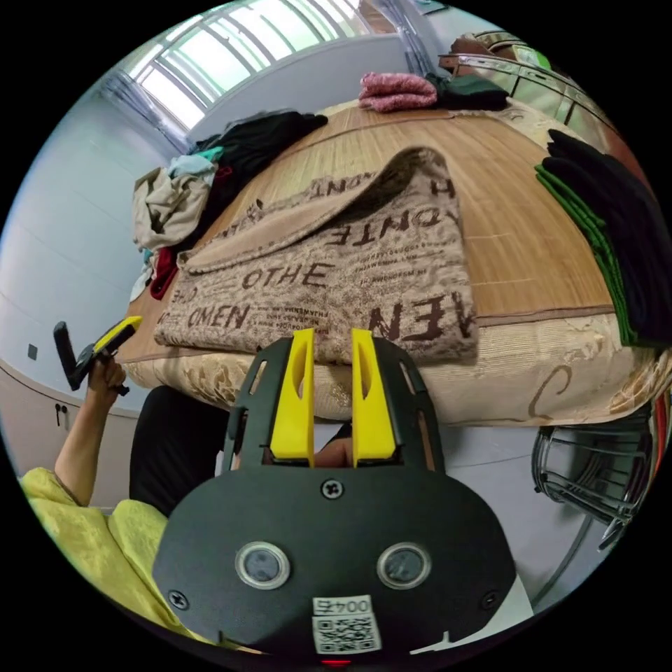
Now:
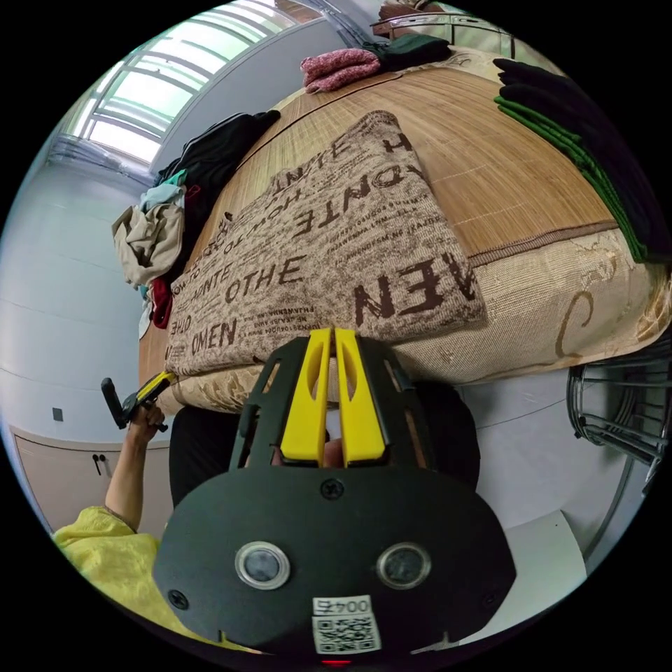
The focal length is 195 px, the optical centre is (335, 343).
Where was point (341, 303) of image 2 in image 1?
[356, 319]
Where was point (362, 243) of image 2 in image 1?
[389, 272]
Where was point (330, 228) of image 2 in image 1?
[363, 249]
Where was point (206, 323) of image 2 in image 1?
[214, 301]
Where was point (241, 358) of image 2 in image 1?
[244, 344]
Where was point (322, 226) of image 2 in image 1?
[356, 245]
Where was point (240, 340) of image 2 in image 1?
[248, 327]
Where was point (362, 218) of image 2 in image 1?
[395, 250]
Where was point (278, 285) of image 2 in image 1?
[301, 285]
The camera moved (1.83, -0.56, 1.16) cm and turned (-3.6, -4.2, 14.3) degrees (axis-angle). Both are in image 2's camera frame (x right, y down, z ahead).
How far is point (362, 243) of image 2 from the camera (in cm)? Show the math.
Match in image 1: (389, 272)
Lens distortion: too large to triangulate
Depth: about 13.0 cm
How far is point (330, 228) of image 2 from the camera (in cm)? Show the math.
Match in image 1: (363, 249)
Lens distortion: too large to triangulate
Depth: about 15.2 cm
